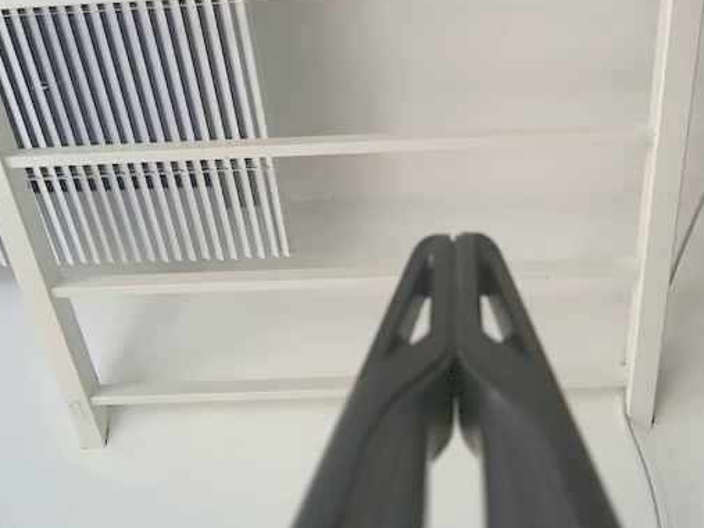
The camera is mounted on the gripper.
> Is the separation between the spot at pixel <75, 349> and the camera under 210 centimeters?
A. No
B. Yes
B
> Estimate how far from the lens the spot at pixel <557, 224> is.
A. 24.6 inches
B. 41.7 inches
B
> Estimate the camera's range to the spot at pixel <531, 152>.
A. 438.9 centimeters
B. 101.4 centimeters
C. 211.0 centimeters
B
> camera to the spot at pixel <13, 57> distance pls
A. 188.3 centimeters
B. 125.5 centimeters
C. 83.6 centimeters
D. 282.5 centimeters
C
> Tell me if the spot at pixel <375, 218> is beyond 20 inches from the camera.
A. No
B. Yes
B
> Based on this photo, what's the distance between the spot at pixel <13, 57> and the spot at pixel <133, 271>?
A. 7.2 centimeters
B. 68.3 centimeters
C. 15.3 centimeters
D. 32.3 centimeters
D
